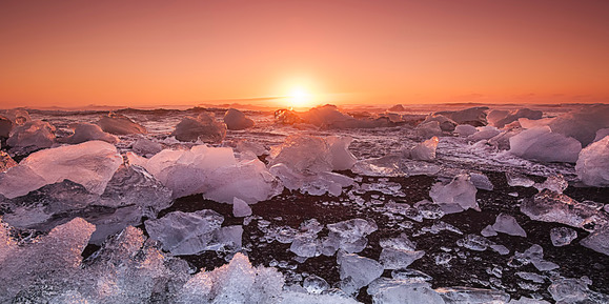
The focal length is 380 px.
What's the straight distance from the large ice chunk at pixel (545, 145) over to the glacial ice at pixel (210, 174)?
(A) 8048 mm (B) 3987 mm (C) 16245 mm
(B) 3987 mm
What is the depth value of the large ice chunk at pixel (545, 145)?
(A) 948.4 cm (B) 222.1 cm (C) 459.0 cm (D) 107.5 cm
(C) 459.0 cm
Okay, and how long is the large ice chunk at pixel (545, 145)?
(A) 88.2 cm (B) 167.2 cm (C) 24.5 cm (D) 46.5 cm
(A) 88.2 cm
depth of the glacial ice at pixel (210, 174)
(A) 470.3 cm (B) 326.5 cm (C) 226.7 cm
(B) 326.5 cm
